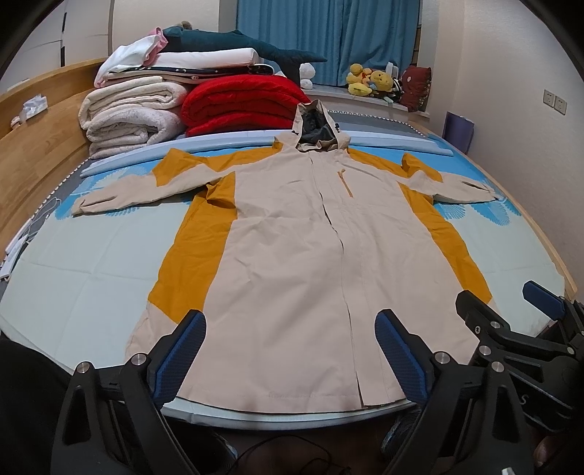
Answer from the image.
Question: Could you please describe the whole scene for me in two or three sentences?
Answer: A long beige and mustard-yellow hooded garment is spread out flat on a bed with its sleeves stretched to either side. Behind it are piles of folded bedding, some yellow plush toys and a blue curtain. Black gripper fingers reach in from the bottom and right edges of the picture.

Question: Checking: how far is pixel (386, 215) from my camera right now? In cm, please.
Answer: 46.9

Question: Distance from camera: which is greater, the red quilt at (241, 106) or the jacket at (292, 238)?
Answer: red quilt

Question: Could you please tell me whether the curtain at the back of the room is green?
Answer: No, it's blue.

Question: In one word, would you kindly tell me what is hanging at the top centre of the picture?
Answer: Curtain

